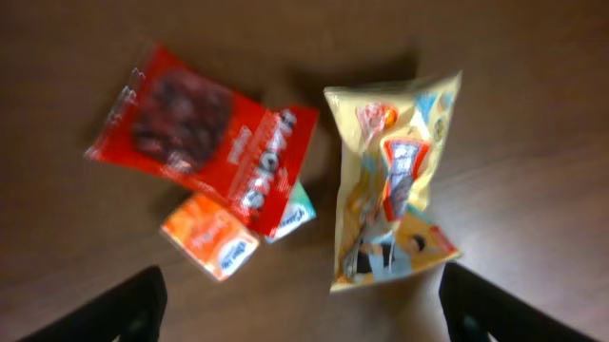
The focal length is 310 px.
> Which side of the gripper, from the camera's view, would a correct description put the red wrapper on, left or right?
left
> Suppose the image is rotated 180 degrees. Which of the orange snack packet at (202, 227) or the red wrapper would end up nearer the bottom edge?
the red wrapper
> If the camera were level and pointing due north, would the red wrapper be toward the west or east?
west
> Scanning the image from left to right, would you reach the orange snack packet at (202, 227) after or before the gripper?
before
